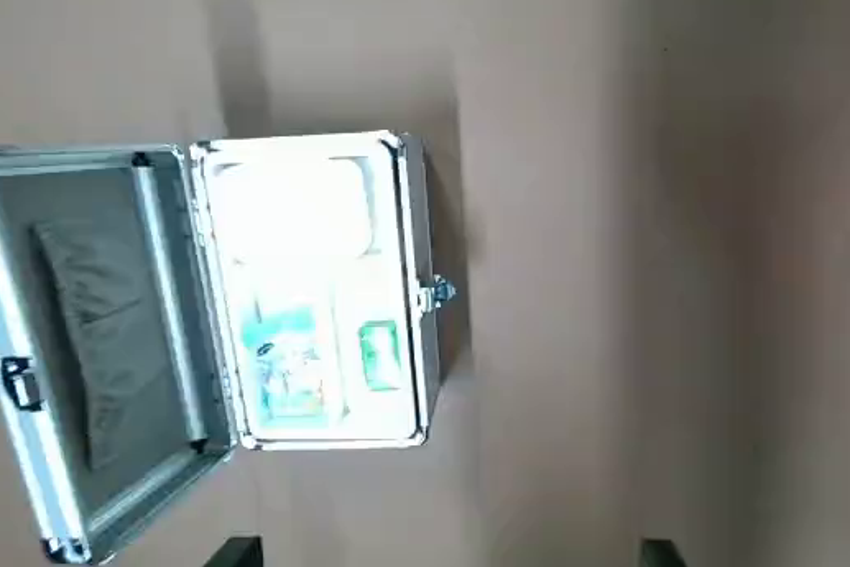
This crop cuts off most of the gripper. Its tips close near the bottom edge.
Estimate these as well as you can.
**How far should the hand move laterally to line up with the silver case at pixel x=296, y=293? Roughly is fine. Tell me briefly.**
Probably 0.16 m left.

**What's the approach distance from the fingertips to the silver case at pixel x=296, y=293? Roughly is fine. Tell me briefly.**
About 0.37 m.

